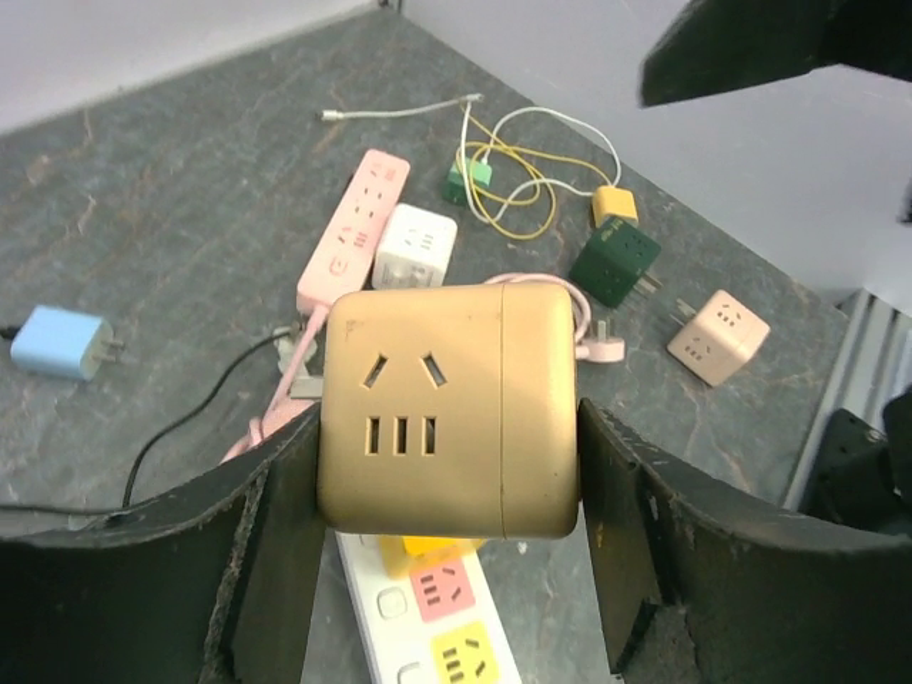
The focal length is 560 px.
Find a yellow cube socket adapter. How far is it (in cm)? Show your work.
Position in the image: (448, 413)
Endpoints: (321, 410), (574, 410)
Apparent span = 574 − 321 = 253 px
Actual span ≈ 5.6 cm
Depth = focal length × actual span ÷ apparent span = 560 × 5.6 ÷ 253 = 12.4 cm
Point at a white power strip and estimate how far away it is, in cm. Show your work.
Position in the image: (432, 630)
Endpoints: (360, 626), (490, 592)
Apparent span = √((490 − 360)² + (626 − 592)²) = 134 px
Actual span ≈ 7.9 cm
Depth = focal length × actual span ÷ apparent span = 560 × 7.9 ÷ 134 = 33.0 cm
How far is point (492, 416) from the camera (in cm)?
11.7
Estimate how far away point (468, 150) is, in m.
0.62
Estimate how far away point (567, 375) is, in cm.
12.0
